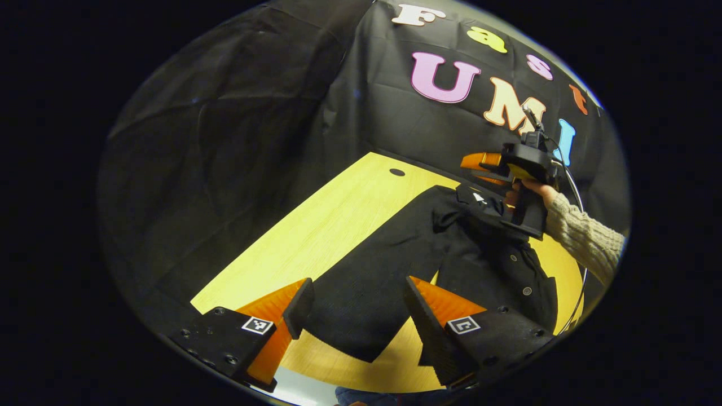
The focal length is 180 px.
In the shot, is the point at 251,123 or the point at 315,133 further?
the point at 315,133

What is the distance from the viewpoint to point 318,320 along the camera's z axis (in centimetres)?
15.0

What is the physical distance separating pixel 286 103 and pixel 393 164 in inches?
16.31

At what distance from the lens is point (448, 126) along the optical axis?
629 millimetres

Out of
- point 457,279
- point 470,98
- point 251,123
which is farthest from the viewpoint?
point 470,98

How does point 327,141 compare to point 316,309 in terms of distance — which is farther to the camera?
point 327,141

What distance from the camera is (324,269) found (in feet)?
0.695

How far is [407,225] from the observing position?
0.311m

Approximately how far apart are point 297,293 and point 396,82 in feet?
2.797

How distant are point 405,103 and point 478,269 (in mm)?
737

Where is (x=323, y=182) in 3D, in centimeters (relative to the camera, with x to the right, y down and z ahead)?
(-18.2, -12.3, 84.6)

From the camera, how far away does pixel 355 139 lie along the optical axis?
2.572 feet

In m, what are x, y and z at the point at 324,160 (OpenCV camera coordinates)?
(-0.173, -0.233, 0.800)

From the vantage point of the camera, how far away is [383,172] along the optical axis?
499mm

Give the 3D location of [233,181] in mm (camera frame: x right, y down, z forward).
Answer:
(-309, -63, 351)

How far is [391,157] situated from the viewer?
31.41 inches

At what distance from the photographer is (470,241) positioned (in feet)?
0.888

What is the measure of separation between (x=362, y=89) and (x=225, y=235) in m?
0.817

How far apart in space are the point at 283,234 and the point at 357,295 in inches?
5.68

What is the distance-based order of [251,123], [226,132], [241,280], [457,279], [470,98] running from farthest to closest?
[470,98] → [251,123] → [226,132] → [457,279] → [241,280]

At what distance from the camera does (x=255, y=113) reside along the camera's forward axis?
0.326 m

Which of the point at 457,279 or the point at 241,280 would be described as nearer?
the point at 241,280

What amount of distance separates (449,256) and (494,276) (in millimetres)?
104
